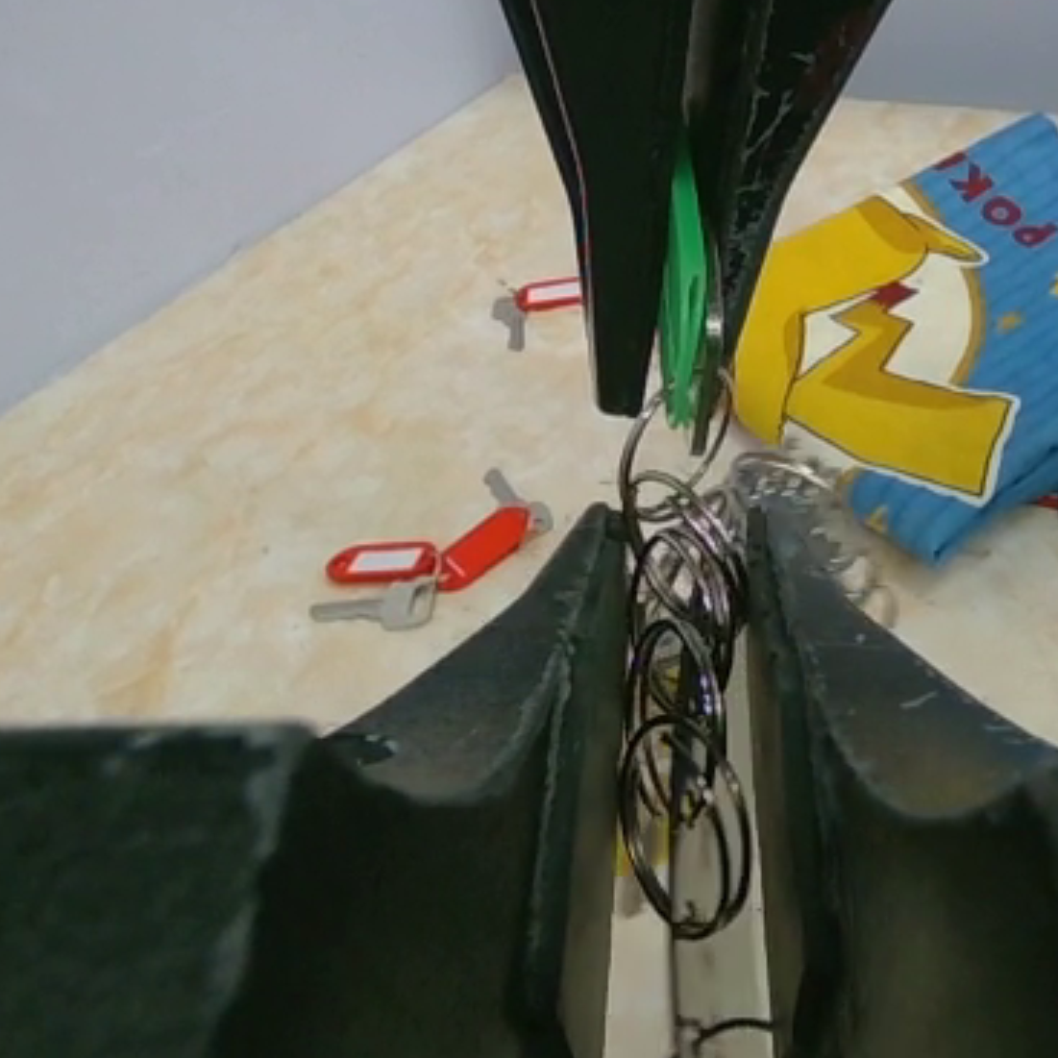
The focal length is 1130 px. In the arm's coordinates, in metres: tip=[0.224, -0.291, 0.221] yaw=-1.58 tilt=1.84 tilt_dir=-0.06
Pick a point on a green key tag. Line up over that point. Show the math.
Green key tag: pixel (684, 269)
Spot straight below the gripper: (690, 538)
Offset right in the image ≈ 0.008 m
Offset up in the image ≈ -0.004 m
Image right, in the arm's axes = (cos(yaw), sin(yaw)) = (cos(-1.58), sin(-1.58)) = (-0.009, -1.000)
Image up, in the arm's axes = (-sin(yaw), cos(yaw)) = (1.000, -0.009)
Move = offset right · image right + offset up · image up = 0.008 · (-0.009, -1.000) + (-0.004) · (1.000, -0.009) = (-0.004, -0.008) m
New position = tip + move = (0.224, -0.291) + (-0.004, -0.008) = (0.220, -0.299) m
Length of the move = √((-0.004)² + (-0.008)²) = 0.009 m
Lined up before moving (within 0.02 m)? 0.009 < 0.02, so yes
